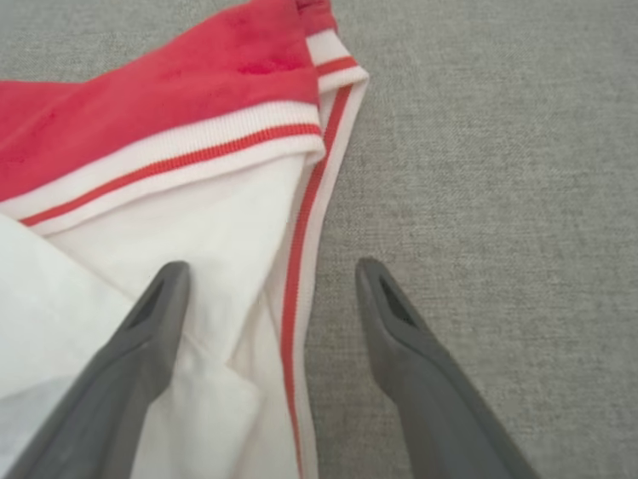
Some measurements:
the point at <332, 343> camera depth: 109 mm
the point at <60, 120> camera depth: 131 mm
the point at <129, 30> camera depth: 171 mm
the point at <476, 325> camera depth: 110 mm
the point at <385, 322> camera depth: 88 mm
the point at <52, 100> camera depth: 142 mm
